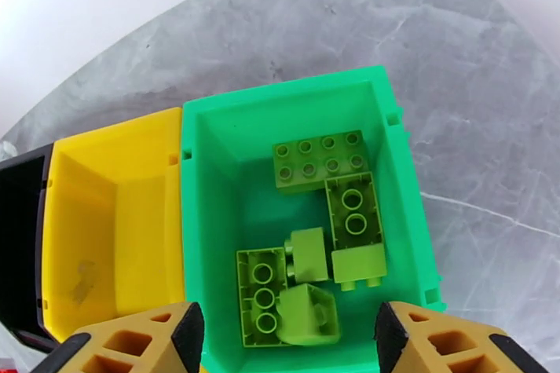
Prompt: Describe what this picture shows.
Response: A gripper's two fingers reach over a green bin holding some light-green toy bricks, with an empty yellow bin and a black bin beside it on a grey marbled surface.

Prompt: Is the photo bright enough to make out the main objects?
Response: Yes, the scene is well lit and the main objects are easy to make out.

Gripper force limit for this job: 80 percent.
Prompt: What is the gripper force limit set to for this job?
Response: The gripper force limit is set to 80 percent.

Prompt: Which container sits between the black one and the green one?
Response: The yellow bin sits between them.

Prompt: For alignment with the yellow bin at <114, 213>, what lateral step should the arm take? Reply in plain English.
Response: My estimate is 15.1 cm to the left.

